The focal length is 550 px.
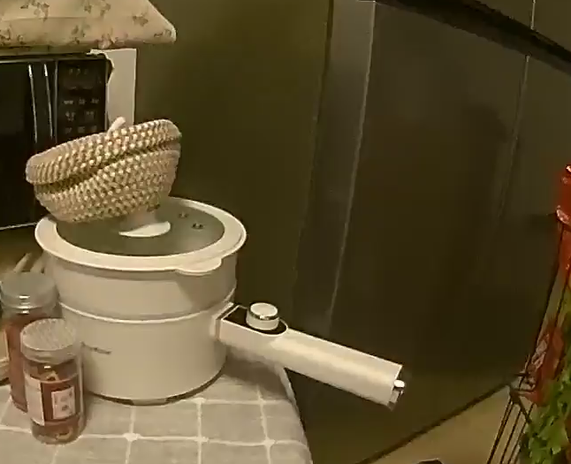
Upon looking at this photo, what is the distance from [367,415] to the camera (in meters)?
0.892

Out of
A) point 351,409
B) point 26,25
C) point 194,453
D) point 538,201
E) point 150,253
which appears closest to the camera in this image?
point 194,453

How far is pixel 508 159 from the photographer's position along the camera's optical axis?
0.881 metres

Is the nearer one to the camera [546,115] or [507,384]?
[546,115]

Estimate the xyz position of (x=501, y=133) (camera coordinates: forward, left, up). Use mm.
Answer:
(842, -359, 168)

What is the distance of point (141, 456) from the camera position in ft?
1.598

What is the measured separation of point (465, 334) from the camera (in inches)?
38.83

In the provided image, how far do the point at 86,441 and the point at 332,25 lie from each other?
1.794 feet

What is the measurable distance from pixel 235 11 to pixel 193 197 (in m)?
0.333

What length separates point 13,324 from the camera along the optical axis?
1.571 feet

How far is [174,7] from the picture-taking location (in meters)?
0.912

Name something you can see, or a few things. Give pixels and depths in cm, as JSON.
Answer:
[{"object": "fridge", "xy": [375, 45], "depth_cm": 59.6}]

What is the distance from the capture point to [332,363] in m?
0.523

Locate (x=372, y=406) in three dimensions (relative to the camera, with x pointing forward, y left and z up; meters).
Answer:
(0.894, -0.157, -0.293)

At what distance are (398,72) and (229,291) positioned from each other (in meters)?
0.331

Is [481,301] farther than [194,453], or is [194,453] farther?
[481,301]

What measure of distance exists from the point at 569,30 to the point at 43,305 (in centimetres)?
103.0

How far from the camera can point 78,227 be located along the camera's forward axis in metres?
0.551
